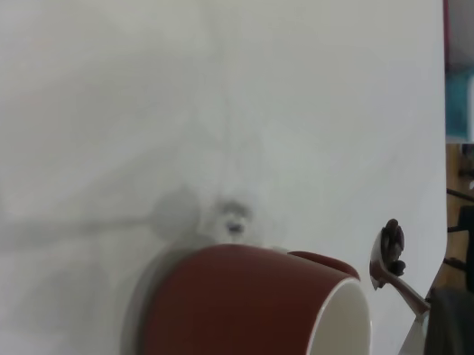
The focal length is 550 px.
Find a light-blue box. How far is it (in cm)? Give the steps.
Position in the image: (467, 102)
Opposite edges: (467, 66), (467, 141)
Apparent size = 141 - 66 = 75 px
Physical size: about 19.0 cm
Depth = focal length * physical size / apparent size = 550 * 19.0 / 75 = 139.3 cm
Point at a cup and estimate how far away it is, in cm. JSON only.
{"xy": [246, 332], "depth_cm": 22.6}
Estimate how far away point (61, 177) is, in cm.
21.6
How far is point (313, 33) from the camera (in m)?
0.381
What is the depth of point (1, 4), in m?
0.188
